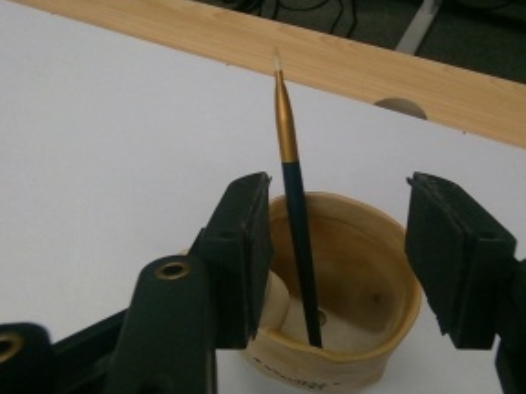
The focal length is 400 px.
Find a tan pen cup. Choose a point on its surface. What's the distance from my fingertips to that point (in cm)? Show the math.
Where the fingertips would meet: pixel (339, 219), depth: about 11.2 cm
Tan pen cup: pixel (369, 290), depth: about 20.6 cm
Ahead = object depth - fingertip depth = 20.6 - 11.2 = 9.4 cm
Right of the fingertips: about 2.3 cm
Down from the fingertips: about 4.2 cm
Straight-line distance = sqrt(ahead^2 + right^2 + down^2) = sqrt(9.4^2 + 2.3^2 + 4.2^2) = 10.5 cm
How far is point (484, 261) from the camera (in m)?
0.07
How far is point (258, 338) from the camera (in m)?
0.15
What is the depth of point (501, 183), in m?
0.27
